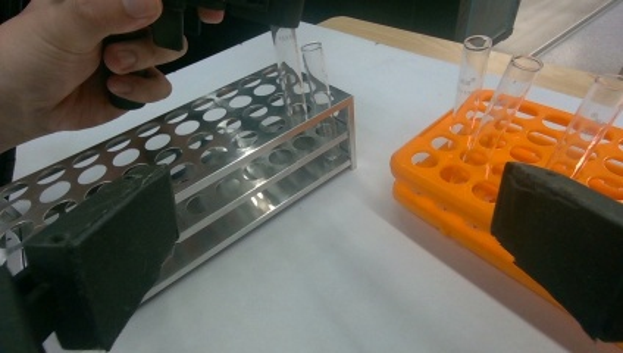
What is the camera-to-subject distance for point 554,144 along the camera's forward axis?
210mm

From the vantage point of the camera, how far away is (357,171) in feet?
0.940

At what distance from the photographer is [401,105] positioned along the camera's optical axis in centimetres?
35.2

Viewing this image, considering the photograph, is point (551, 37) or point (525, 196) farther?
point (551, 37)

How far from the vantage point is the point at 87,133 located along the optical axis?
391 millimetres

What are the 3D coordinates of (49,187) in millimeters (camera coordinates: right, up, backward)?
(-173, -7, -210)

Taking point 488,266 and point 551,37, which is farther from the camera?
point 551,37

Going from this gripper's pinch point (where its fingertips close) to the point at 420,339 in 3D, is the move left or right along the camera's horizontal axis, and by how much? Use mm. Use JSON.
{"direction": "right", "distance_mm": 54}

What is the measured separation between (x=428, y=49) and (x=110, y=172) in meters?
0.453

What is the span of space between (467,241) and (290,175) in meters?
0.136

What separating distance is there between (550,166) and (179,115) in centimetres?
26.4

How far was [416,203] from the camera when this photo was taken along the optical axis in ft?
0.732

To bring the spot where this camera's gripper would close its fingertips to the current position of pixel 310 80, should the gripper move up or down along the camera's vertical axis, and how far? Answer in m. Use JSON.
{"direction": "up", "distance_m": 0.077}

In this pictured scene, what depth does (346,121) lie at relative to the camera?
257 millimetres

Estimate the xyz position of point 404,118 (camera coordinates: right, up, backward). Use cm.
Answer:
(9.8, 6.0, -33.4)

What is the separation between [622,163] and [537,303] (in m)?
0.099

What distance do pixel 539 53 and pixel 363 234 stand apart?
2.020 meters

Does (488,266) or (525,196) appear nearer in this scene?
(525,196)

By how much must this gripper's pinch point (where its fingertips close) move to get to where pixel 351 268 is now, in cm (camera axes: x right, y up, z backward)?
(1.9, -5.7, -10.6)

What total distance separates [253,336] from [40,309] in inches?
6.30

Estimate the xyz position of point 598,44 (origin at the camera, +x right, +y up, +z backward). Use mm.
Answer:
(1541, 703, -1703)

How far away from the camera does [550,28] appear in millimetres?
1908

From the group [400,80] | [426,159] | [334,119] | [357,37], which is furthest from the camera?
[357,37]

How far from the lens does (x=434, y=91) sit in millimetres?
363

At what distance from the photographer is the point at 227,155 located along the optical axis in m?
0.209

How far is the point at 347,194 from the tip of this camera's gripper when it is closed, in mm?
157

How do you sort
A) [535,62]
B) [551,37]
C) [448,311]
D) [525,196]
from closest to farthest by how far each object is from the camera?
1. [525,196]
2. [535,62]
3. [448,311]
4. [551,37]
